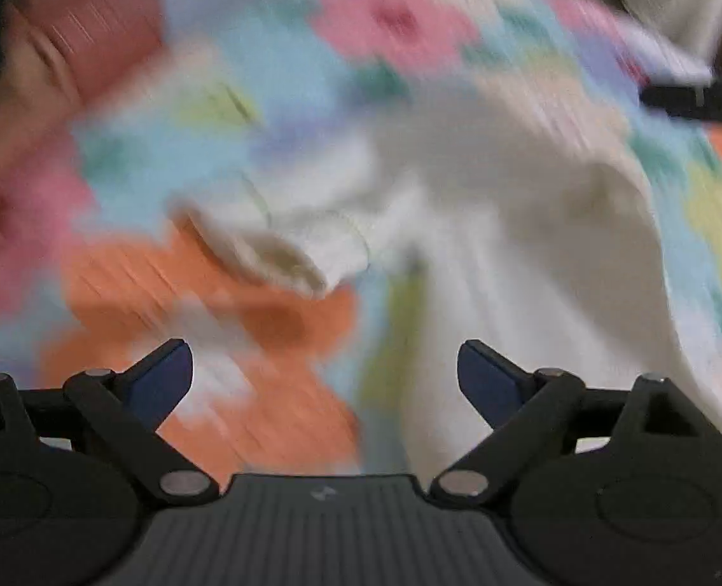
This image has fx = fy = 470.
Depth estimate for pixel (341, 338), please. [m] ~0.239m
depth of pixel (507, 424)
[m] ~0.081m
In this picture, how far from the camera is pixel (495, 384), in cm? ~11.4cm
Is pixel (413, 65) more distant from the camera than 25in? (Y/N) N
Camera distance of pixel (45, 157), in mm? ~268mm
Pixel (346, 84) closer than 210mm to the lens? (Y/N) N
